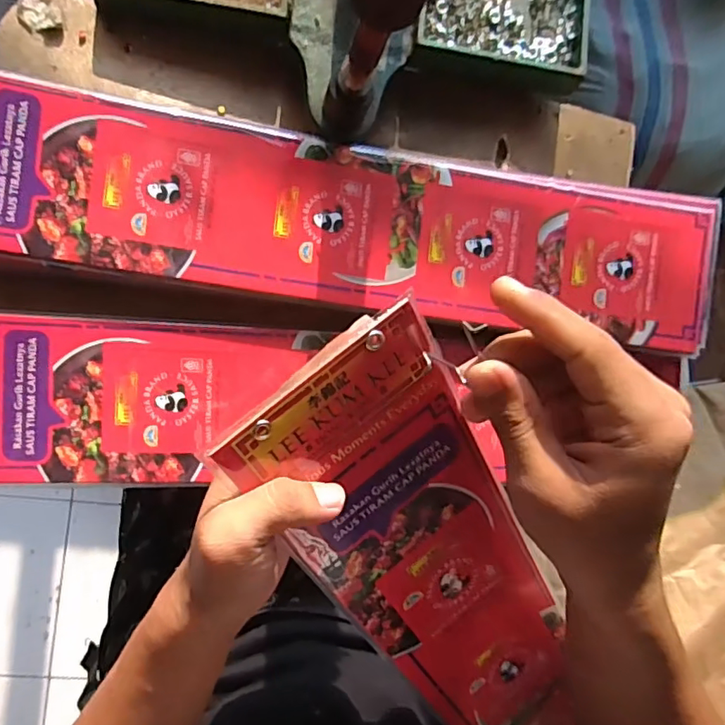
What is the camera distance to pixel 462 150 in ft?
1.517

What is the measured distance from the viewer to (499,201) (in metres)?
0.429

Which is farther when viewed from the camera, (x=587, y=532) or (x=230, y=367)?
(x=230, y=367)

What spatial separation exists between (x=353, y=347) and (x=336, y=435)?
41mm

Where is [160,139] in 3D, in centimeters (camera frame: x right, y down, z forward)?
(-13.3, -14.3, 36.0)

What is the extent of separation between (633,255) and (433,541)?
279 mm

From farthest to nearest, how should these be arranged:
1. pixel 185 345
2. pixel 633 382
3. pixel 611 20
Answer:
pixel 611 20 → pixel 185 345 → pixel 633 382

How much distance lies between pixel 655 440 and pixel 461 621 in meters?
0.186

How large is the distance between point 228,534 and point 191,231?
0.221 m

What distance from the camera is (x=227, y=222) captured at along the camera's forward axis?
370mm

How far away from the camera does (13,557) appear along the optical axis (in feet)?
3.022

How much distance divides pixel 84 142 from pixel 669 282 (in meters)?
0.428

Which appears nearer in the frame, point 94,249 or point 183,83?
point 94,249

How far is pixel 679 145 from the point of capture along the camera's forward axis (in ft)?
3.751

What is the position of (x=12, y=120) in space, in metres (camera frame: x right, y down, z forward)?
(-0.218, -0.149, 0.333)

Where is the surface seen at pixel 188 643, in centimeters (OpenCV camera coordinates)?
(-8.6, 13.8, 25.1)

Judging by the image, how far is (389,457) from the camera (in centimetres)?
27.1

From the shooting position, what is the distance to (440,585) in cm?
32.3

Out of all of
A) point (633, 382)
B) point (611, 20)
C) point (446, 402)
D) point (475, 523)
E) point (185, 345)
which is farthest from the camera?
point (611, 20)

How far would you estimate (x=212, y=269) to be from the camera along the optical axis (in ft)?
1.193

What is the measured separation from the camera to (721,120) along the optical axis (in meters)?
1.125

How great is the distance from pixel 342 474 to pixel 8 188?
0.895 ft

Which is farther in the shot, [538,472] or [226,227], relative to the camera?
[226,227]
